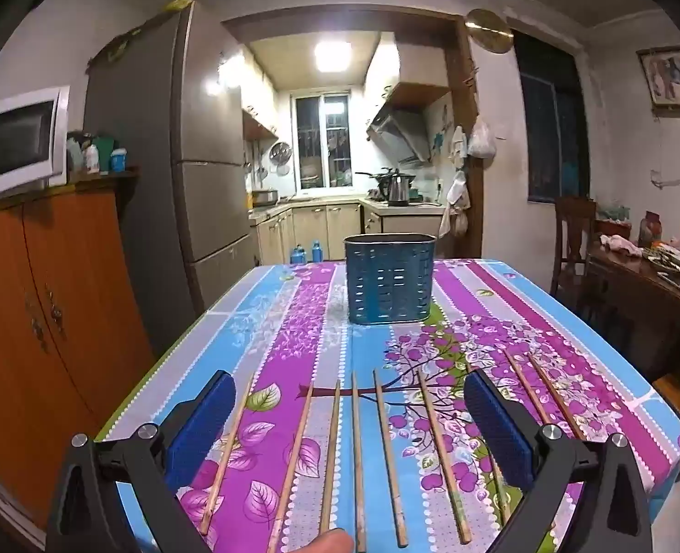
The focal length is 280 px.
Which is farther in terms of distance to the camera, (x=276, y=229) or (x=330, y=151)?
(x=330, y=151)

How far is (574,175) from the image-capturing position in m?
1.538

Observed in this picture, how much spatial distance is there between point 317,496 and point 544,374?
0.321 metres

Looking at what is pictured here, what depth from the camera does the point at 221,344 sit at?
441mm

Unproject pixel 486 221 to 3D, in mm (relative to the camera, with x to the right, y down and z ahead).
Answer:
(872, -334, 1512)

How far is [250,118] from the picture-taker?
7.040 feet

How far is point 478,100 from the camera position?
50.64 inches

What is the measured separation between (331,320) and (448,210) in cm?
140.2

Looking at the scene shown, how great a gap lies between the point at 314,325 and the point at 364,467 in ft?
0.967

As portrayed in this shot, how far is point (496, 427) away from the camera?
74 mm

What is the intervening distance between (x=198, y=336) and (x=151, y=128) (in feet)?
2.631

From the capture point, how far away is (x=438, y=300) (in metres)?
0.549

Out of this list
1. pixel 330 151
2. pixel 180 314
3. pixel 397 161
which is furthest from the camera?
pixel 330 151

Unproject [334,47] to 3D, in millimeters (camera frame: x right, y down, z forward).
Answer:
(-67, -2162, 2023)

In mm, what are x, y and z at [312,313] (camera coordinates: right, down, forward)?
(-53, 70, 536)

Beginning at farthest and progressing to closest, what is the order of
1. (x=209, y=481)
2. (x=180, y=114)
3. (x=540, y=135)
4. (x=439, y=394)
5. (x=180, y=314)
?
1. (x=540, y=135)
2. (x=180, y=314)
3. (x=180, y=114)
4. (x=439, y=394)
5. (x=209, y=481)

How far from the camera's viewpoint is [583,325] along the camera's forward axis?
390 millimetres

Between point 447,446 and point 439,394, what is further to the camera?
point 439,394

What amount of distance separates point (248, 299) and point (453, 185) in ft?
4.825

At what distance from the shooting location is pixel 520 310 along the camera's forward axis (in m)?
0.479

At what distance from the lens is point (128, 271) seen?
0.889 meters

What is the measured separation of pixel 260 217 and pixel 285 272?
1.234 metres

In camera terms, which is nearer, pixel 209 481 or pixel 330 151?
pixel 209 481
